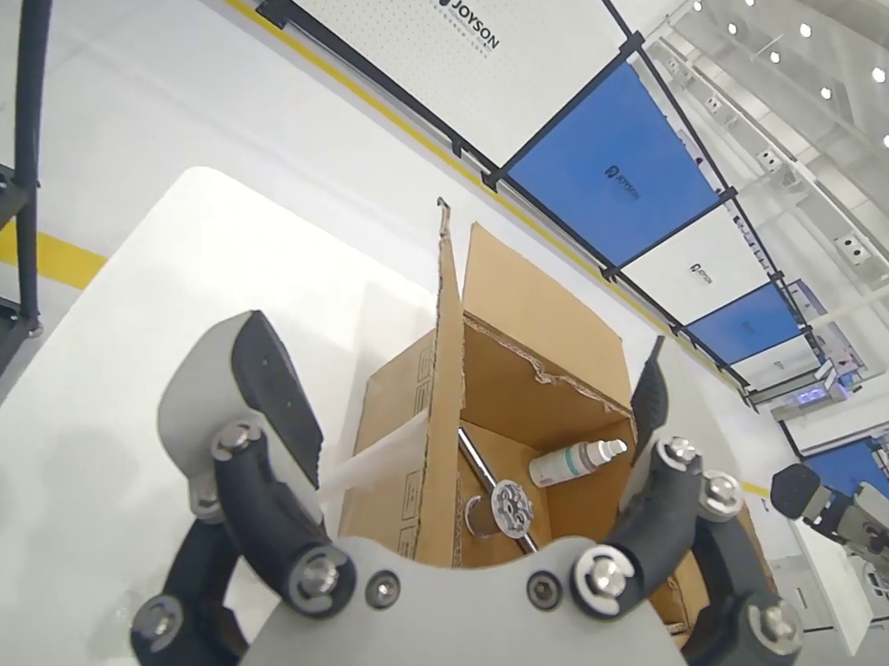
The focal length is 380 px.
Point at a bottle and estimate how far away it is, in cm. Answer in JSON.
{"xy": [571, 462], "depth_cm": 49.7}
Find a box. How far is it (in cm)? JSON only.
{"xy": [522, 365], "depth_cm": 41.2}
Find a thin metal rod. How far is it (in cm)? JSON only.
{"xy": [468, 447], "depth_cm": 47.2}
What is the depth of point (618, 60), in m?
2.046
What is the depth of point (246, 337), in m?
0.101
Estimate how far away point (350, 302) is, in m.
0.479
